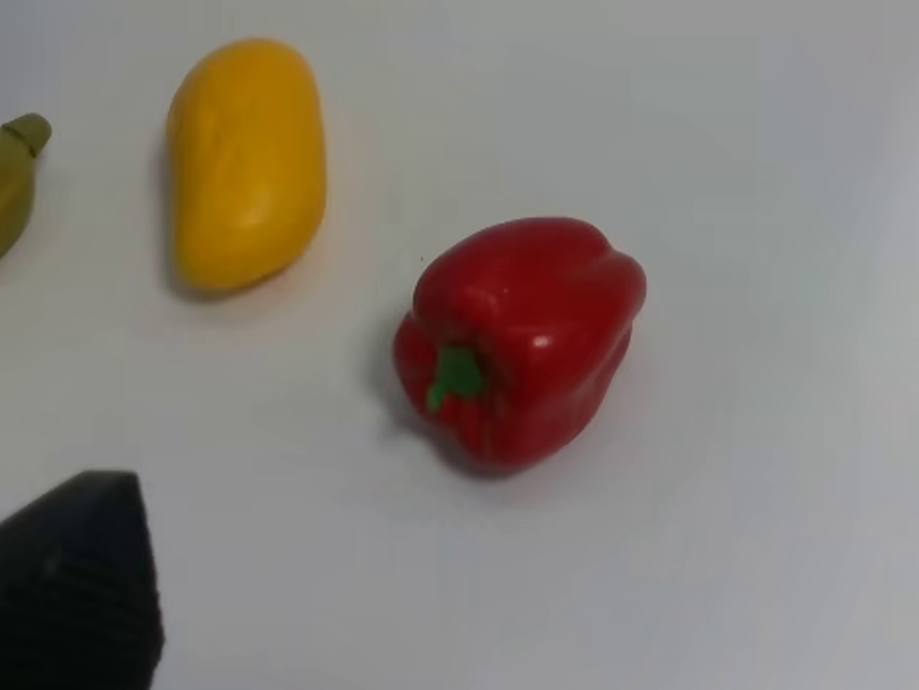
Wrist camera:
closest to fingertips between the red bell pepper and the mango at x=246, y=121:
The red bell pepper.
